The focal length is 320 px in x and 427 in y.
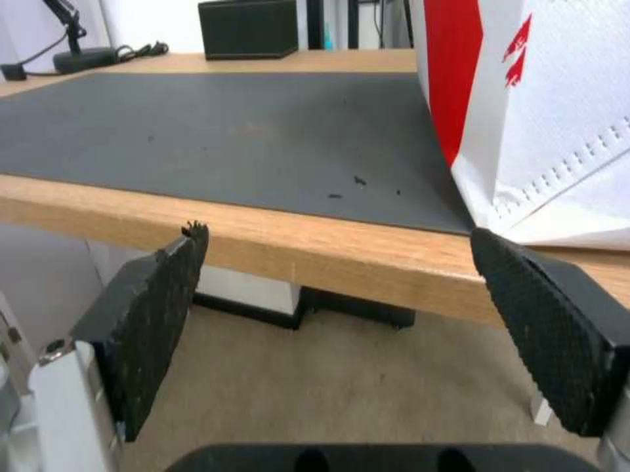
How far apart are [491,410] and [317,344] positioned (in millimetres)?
644

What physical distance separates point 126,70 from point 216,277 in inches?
27.98

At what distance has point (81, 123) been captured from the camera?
47.0 cm

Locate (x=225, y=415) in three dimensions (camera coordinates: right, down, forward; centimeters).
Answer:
(-33.2, 47.9, 113.1)

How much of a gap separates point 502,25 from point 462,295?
108 millimetres

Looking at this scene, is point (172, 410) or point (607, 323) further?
point (172, 410)

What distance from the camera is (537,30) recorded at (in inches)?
6.00

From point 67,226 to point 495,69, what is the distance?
365 mm

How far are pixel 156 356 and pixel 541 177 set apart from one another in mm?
197

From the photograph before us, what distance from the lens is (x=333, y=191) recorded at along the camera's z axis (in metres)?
0.261

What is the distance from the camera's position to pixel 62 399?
63mm

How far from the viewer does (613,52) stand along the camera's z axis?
0.149 meters

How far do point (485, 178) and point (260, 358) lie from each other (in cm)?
121.1

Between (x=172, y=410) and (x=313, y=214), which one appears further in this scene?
(x=172, y=410)

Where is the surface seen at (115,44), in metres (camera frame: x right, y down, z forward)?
(-0.659, -0.471, 1.020)

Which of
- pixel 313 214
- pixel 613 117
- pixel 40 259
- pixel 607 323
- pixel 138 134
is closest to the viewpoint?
pixel 607 323

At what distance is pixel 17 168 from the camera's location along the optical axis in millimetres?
356

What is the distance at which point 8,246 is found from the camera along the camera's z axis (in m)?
1.050

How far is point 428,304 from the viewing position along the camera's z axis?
7.58 inches

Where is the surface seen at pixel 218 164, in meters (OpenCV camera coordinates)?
(-0.101, -0.055, 0.321)

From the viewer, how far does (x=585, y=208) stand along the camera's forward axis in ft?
0.574

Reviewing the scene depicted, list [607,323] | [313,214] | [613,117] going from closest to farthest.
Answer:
[607,323] < [613,117] < [313,214]

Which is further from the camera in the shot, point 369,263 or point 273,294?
point 273,294
